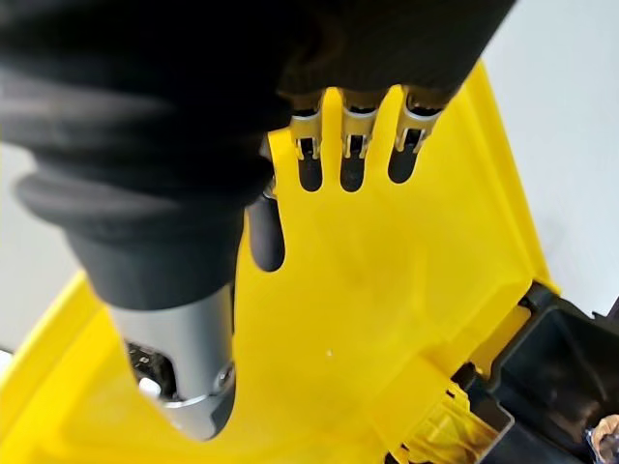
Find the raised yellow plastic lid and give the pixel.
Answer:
[405, 319]

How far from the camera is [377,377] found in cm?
27.9

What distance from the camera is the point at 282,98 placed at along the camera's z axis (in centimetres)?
6.2

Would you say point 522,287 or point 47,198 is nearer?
point 47,198

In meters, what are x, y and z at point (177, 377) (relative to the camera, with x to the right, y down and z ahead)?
(-0.030, 0.034, 0.077)

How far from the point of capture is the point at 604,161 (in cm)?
34.8

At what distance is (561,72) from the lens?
0.281m

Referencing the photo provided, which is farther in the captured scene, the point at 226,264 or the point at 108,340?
the point at 108,340

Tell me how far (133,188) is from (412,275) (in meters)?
0.242

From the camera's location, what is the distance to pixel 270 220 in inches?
5.76

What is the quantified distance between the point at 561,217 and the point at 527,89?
5.95 inches

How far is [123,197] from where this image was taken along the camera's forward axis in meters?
0.050

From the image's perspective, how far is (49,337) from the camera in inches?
6.04

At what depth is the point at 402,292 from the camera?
259 millimetres

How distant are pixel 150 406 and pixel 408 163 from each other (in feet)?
0.673

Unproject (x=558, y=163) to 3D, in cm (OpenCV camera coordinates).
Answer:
(26.5, -8.3, 31.0)

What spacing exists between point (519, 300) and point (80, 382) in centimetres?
33.4

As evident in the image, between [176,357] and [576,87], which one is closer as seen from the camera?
[176,357]
